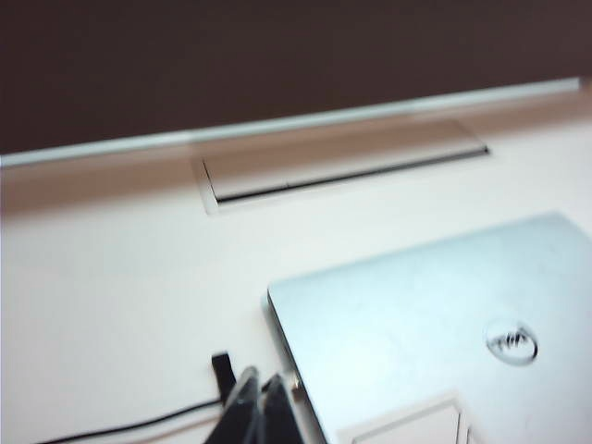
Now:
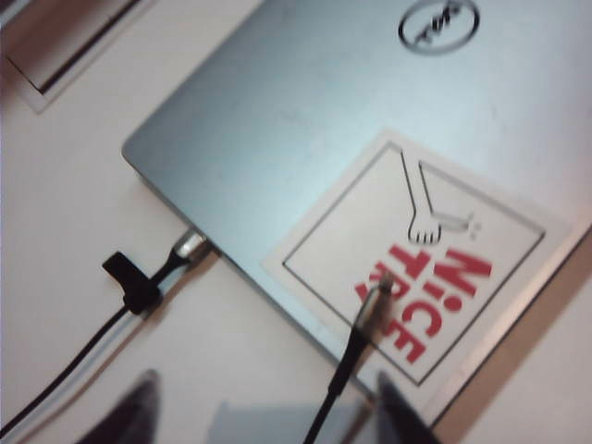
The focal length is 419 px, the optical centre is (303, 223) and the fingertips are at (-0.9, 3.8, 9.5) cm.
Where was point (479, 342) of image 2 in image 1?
out of view
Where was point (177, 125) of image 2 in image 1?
[313, 293]
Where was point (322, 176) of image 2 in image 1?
[400, 395]
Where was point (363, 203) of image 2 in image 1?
[422, 433]
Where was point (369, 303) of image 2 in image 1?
out of view
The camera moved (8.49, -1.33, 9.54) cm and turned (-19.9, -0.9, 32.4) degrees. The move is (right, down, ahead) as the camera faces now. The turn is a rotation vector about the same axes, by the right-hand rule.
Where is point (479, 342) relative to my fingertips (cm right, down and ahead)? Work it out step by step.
Match in image 1: out of view, so can't triangulate
Depth by eye ≈ 15.1 cm
Right of the camera = (x − centre x) × depth ÷ focal length = (479 − 303) × 15.1 ÷ 419 = 6.3 cm
Down from the camera = (y − centre y) × depth ÷ focal length = (342 − 223) × 15.1 ÷ 419 = 4.3 cm
Offset = (right, down, depth) − fingertips = (6.3, 4.3, 15.1) − (-0.9, 3.8, 9.5) = (7.2, 0.5, 5.6) cm
Would closing now pinch that exact spot? no
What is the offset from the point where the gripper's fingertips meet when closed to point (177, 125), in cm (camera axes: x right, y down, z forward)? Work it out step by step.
Match in image 1: (313, 293)
Lens distortion: small
With the camera's turn undone = (313, 293) rotated by (19.9, 0.9, -32.4) degrees = (315, 135)
Shift in x = 315 − 177 = 138 px
Pixels from centre = 315 − 303 = 12 px
Depth = (focal length × move right − pixels from centre × move ahead) ÷ shift = (419 × 8.49 − 12 × 9.54) ÷ 138 = (3557.31 − 114.48) ÷ 138 = 3442.83 ÷ 138 = 24.9 cm
Right of the camera = (x − centre x) × depth ÷ focal length = (177 − 303) × 24.9 ÷ 419 = -7.5 cm
Down from the camera = (y − centre y) × depth ÷ focal length = (125 − 223) × 24.9 ÷ 419 = -5.8 cm
Offset = (right, down, depth) − fingertips = (-7.5, -5.8, 24.9) − (-0.9, 3.8, 9.5) = (-6.6, -9.6, 15.4) cm
Would closing now pinch that exact spot? no
